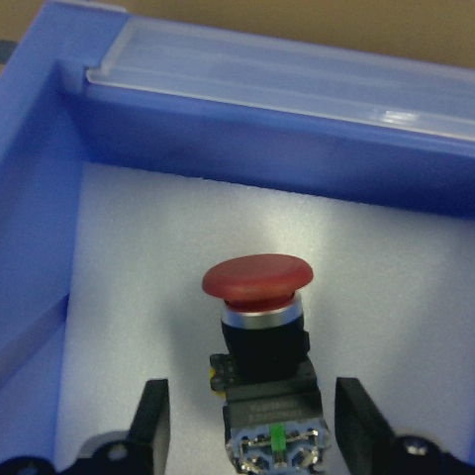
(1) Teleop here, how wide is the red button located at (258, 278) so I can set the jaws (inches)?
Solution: 1.5 in
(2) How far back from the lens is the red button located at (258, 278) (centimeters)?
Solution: 15.5 cm
